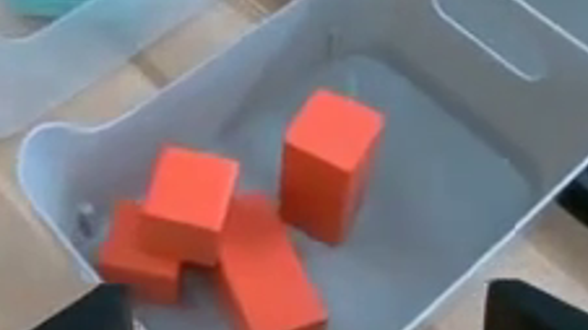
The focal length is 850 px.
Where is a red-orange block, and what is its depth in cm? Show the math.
Position in the image: (251, 232)
Edge pixels: (221, 294), (302, 265)
Apparent size = √((302 - 221)² + (294 - 265)²) = 86 px
Actual size ≈ 3.3 cm
Distance from the camera = focal length · actual size / apparent size = 850 · 3.3 / 86 = 32.6 cm
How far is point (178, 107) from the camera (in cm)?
35.7
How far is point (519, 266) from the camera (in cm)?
36.4
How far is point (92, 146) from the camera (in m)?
0.33
